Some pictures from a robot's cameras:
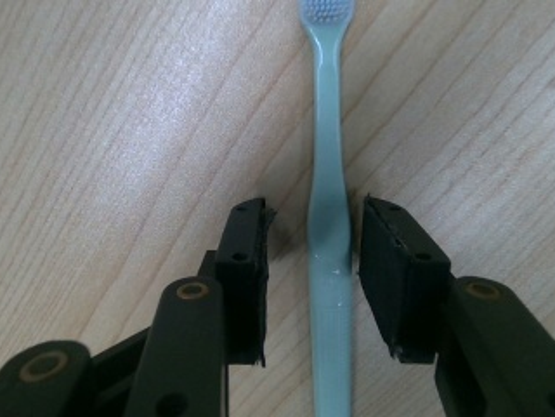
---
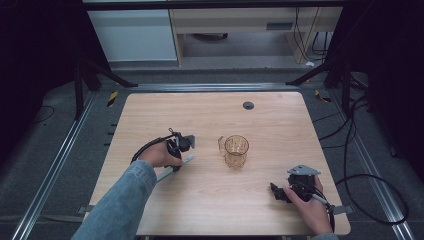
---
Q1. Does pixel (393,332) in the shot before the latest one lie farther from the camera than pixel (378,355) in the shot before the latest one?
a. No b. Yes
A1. a.

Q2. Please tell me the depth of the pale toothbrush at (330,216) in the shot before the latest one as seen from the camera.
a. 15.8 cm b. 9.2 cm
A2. b.

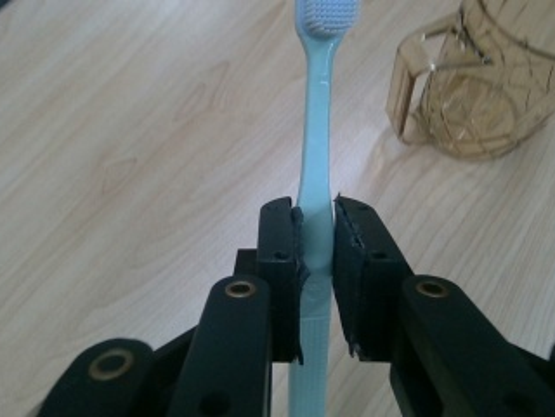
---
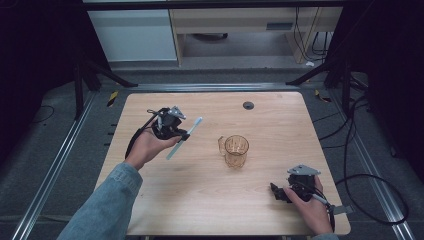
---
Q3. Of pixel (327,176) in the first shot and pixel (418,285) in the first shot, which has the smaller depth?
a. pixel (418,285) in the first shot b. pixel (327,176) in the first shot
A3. a.

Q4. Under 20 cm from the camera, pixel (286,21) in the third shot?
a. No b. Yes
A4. a.

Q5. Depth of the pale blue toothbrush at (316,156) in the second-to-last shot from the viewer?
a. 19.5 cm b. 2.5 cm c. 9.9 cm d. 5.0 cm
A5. c.

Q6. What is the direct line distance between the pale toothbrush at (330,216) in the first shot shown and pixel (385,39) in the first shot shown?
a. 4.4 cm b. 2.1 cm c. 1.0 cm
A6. a.

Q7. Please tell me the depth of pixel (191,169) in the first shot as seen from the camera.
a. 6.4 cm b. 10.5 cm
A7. b.

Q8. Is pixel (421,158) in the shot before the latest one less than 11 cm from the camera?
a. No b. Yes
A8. a.

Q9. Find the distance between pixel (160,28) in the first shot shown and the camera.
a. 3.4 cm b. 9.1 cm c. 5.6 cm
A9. b.

